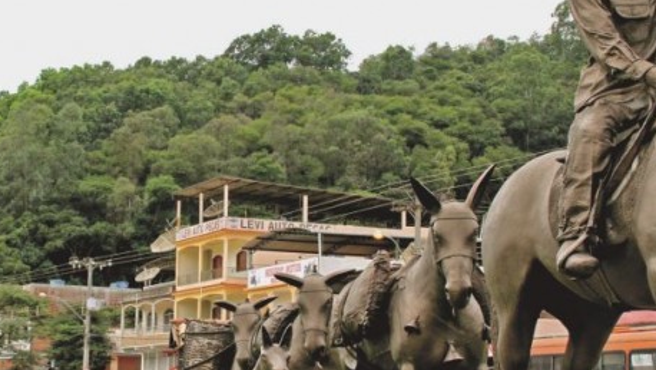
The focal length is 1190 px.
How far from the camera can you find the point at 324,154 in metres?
78.7

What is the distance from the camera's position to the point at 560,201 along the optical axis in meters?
6.63

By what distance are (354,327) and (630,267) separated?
408cm

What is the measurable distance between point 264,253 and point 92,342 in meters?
10.7

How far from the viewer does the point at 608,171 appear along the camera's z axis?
6.49 metres

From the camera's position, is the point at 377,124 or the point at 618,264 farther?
the point at 377,124

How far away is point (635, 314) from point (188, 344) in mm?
11783

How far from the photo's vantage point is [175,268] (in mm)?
67549

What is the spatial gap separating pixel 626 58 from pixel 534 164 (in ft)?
3.76

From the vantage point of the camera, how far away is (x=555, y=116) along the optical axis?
244 ft

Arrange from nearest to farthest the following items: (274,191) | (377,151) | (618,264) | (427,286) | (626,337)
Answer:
(618,264) → (427,286) → (626,337) → (274,191) → (377,151)

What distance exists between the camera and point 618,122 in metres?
6.65

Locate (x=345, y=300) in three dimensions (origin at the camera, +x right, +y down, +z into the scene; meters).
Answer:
(0.16, 1.03, 10.63)

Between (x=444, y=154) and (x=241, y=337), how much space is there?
191 feet

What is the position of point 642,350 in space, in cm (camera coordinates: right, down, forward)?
(572, 302, 2191)

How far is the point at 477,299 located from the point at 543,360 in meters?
15.5

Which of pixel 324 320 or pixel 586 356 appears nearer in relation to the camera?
pixel 586 356

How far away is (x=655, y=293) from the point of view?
5953 millimetres

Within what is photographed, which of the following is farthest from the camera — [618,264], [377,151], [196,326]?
[377,151]

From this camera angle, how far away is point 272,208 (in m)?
67.7

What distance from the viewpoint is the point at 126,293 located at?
69.3 meters

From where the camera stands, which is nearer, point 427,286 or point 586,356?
point 586,356

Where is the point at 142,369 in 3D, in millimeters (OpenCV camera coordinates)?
(-10344, 10269, 65512)
